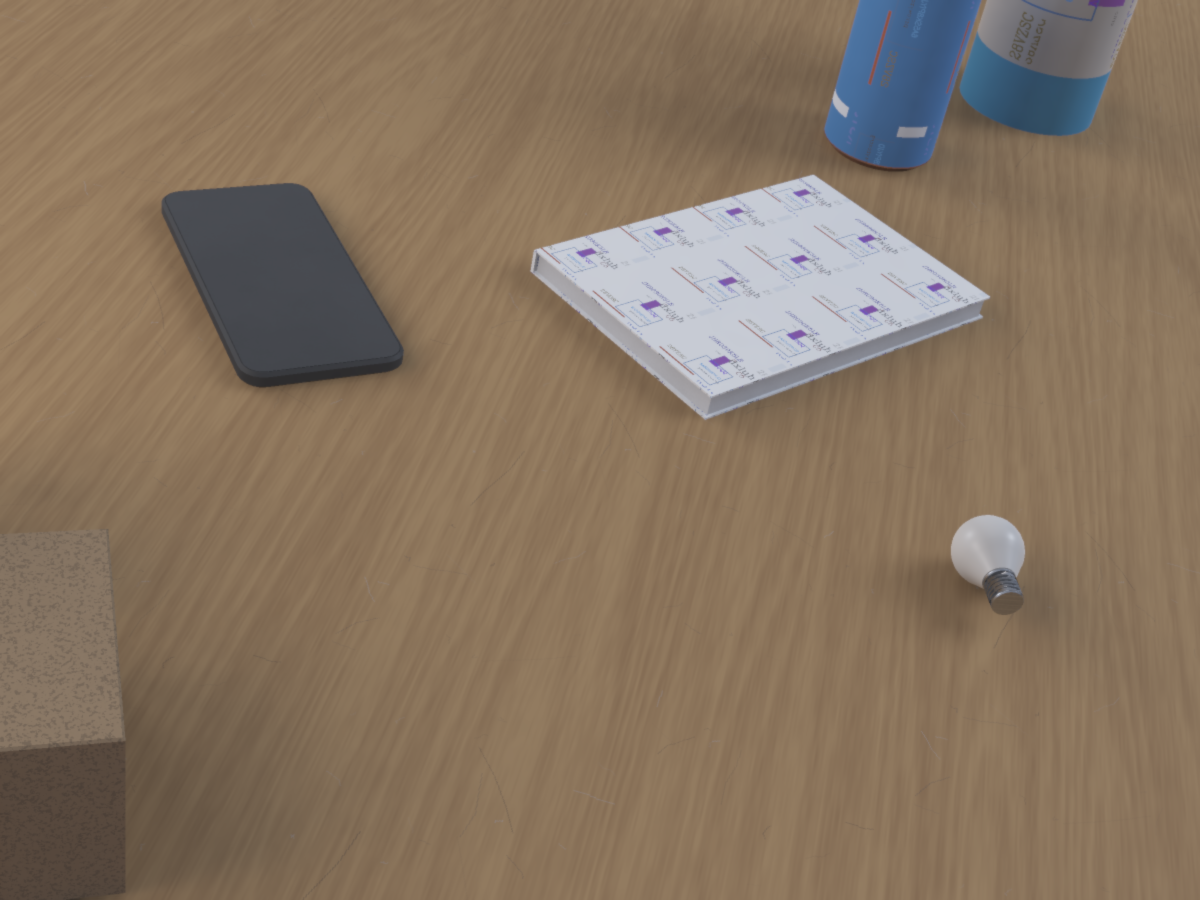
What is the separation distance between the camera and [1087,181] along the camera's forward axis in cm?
104.9

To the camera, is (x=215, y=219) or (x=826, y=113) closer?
(x=215, y=219)

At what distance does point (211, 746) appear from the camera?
58.9cm

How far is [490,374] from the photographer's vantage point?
0.79 m

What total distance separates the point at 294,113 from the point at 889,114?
337 millimetres

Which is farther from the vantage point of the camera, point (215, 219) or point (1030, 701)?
point (215, 219)

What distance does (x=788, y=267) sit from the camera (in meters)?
0.88

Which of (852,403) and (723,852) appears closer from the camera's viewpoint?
(723,852)

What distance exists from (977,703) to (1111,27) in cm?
55.0

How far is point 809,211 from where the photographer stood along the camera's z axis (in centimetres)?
93.2

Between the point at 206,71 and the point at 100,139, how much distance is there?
101 millimetres

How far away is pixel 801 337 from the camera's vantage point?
0.83 metres

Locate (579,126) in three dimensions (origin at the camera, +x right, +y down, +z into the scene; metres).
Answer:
(-0.012, -0.187, 0.994)

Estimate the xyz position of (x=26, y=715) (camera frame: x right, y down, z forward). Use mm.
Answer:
(-165, 76, 495)

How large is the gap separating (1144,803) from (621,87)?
1.857ft

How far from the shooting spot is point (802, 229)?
3.001 ft

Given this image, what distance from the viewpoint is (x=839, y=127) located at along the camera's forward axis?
101.1 cm
